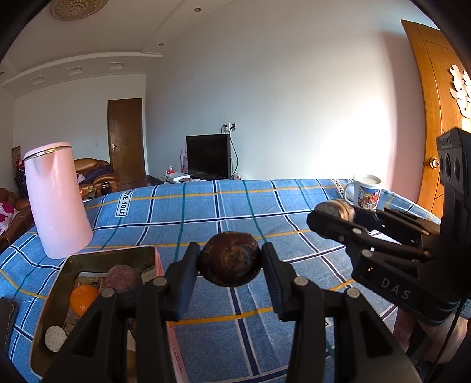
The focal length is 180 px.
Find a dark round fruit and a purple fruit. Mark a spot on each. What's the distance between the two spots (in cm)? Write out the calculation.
Dark round fruit: pixel (230, 258), depth ≈ 10.4 cm
Purple fruit: pixel (124, 278), depth ≈ 15.7 cm
Gap across the image ≈ 12.5 cm
Depth gap = 15.7 - 10.4 = 5.3 cm
Total distance = sqrt(gap across the image^2 + depth gap^2) = sqrt(12.5^2 + 5.3^2) = 13.6 cm
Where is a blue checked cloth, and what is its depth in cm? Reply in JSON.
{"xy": [265, 212], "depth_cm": 41.0}
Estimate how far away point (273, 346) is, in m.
0.128
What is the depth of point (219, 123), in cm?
185.1
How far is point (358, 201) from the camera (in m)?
0.412
